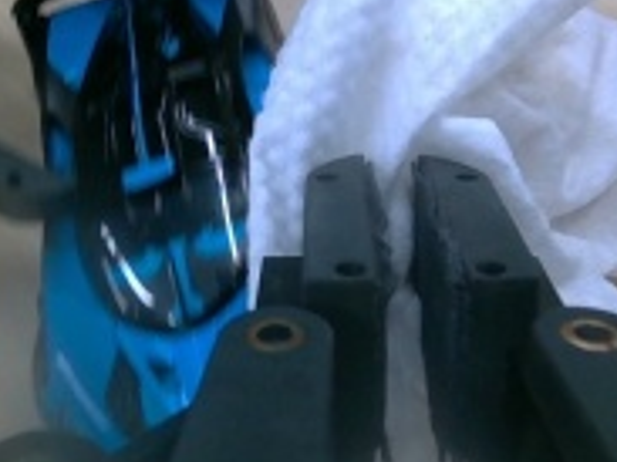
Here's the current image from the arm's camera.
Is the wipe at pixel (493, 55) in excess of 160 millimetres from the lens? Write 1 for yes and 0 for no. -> 0
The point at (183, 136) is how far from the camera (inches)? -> 6 inches
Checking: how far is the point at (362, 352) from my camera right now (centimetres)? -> 7 centimetres
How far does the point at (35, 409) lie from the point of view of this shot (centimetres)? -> 18 centimetres
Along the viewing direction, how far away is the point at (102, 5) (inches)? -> 8 inches
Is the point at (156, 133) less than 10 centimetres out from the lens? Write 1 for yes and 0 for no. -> 0
